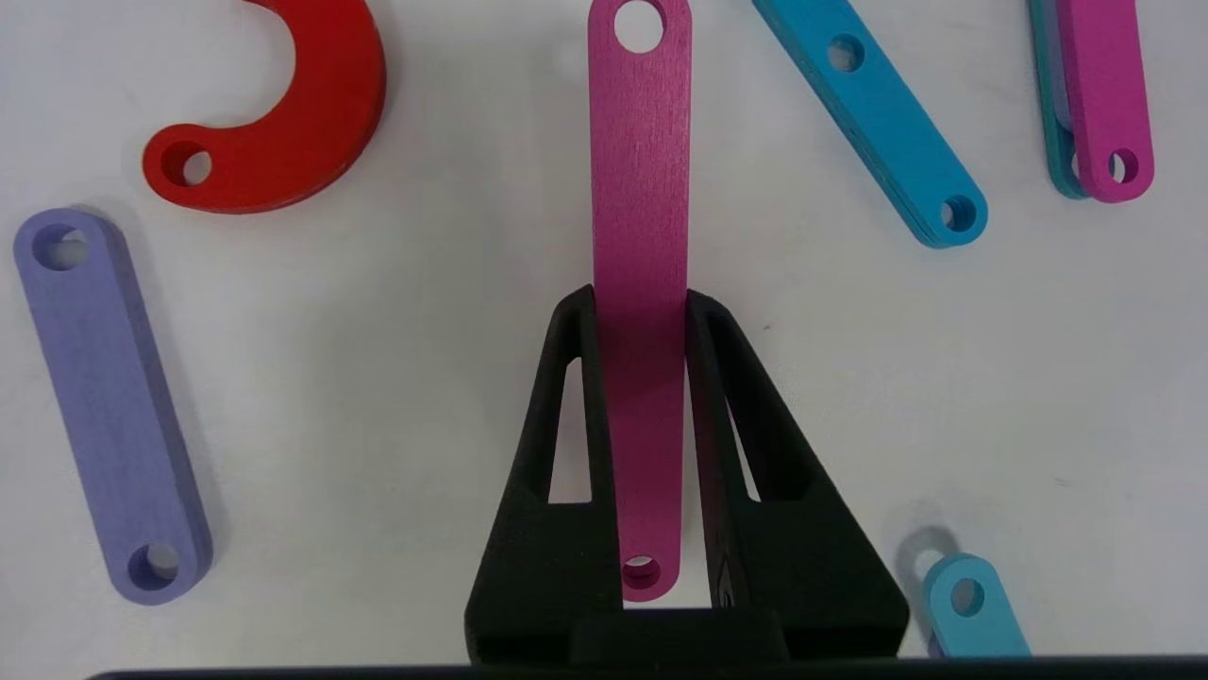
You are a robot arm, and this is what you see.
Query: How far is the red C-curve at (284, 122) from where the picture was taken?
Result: approximately 5.3 inches
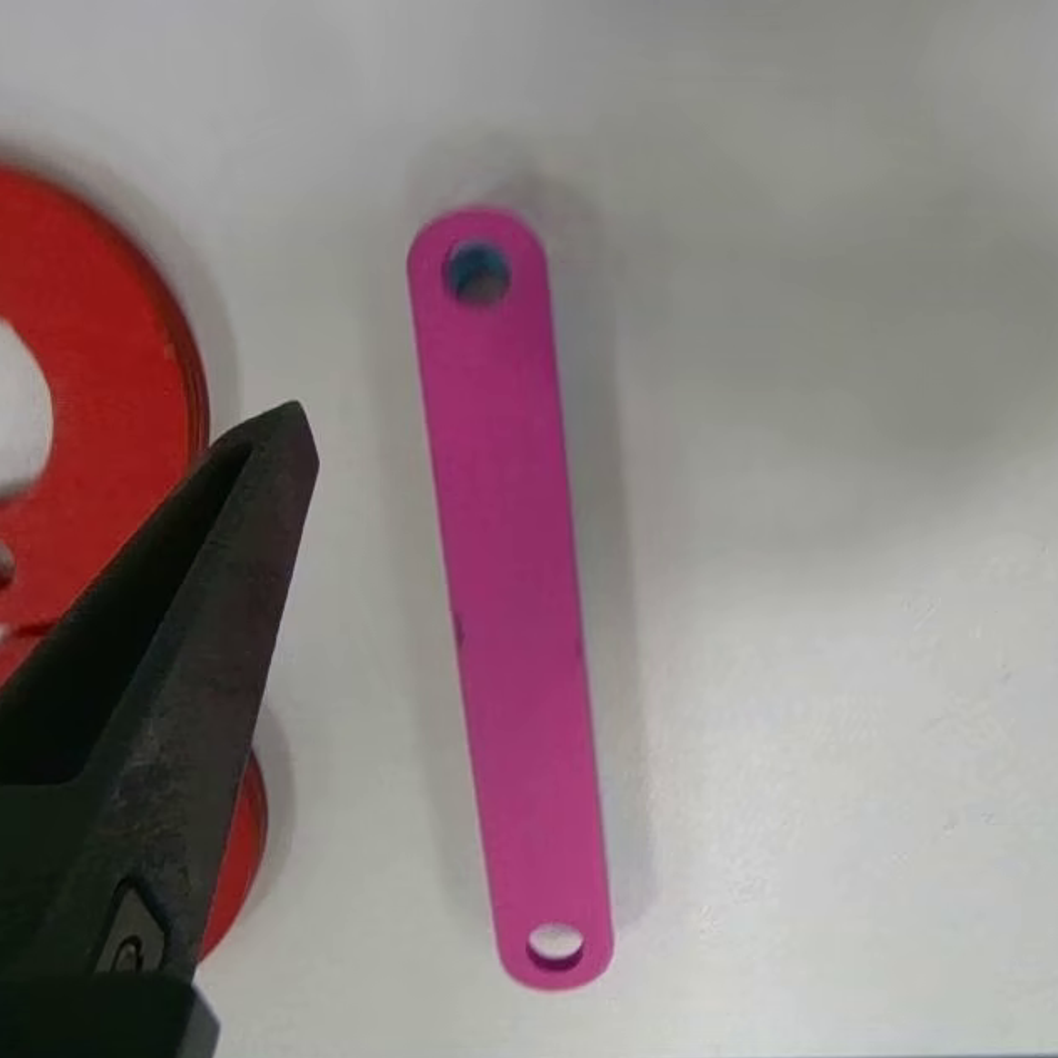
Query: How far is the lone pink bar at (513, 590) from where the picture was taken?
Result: approximately 6.4 inches
